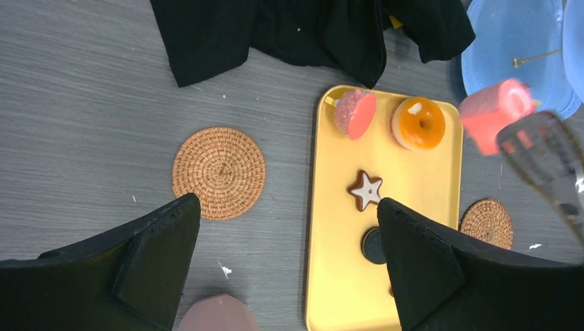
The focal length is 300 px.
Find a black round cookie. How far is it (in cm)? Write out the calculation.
Pixel: (372, 251)
Edge pixels: (368, 230), (375, 263)
Size in the image = √((375 − 368)² + (263 − 230)²) = 34 px
Actual size ≈ 4.3 cm
Distance from the camera = focal length × actual size / size in the image = 300 × 4.3 / 34 = 37.9 cm
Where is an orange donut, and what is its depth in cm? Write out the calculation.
Pixel: (419, 124)
Edge pixels: (390, 123), (444, 123)
Size in the image = 444 − 390 = 54 px
Actual size ≈ 6.8 cm
Distance from the camera = focal length × actual size / size in the image = 300 × 6.8 / 54 = 37.8 cm
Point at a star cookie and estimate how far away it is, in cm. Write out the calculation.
Pixel: (363, 189)
Edge pixels: (356, 206), (374, 177)
Size in the image = √((374 − 356)² + (206 − 177)²) = 34 px
Actual size ≈ 4.2 cm
Distance from the camera = focal length × actual size / size in the image = 300 × 4.2 / 34 = 37.1 cm
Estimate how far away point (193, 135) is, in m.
0.306
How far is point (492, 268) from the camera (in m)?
0.063
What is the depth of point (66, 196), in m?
0.274
